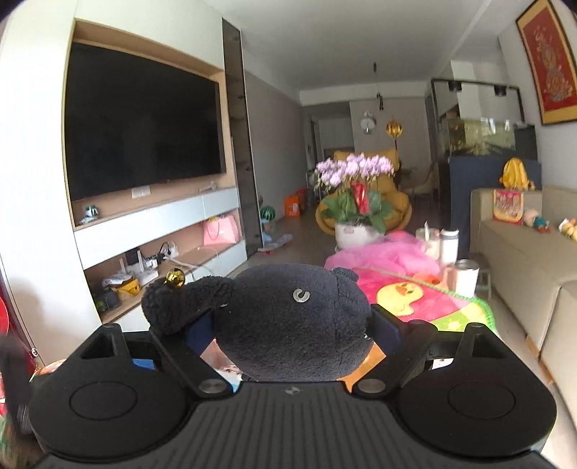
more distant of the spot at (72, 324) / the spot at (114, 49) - the spot at (114, 49)
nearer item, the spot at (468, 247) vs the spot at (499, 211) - the spot at (499, 211)
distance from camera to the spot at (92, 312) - 1.05 m
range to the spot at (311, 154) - 6.12 m
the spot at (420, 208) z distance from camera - 3.65 m
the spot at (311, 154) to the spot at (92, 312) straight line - 5.82 m
